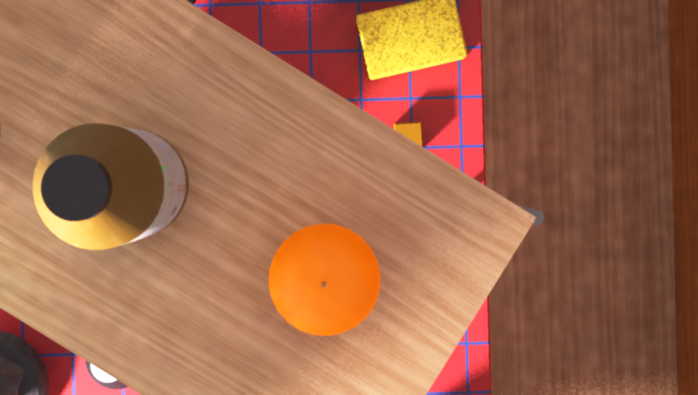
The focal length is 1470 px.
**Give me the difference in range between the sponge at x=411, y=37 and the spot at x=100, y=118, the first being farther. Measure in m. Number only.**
0.567

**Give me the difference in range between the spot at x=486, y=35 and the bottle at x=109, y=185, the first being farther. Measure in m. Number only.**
1.573

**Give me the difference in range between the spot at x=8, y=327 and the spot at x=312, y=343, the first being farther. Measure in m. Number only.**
0.605

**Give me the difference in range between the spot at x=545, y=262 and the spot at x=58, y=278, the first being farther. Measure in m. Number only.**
1.396

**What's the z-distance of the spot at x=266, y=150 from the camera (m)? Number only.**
0.844

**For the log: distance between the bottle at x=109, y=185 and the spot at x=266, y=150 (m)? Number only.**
0.194

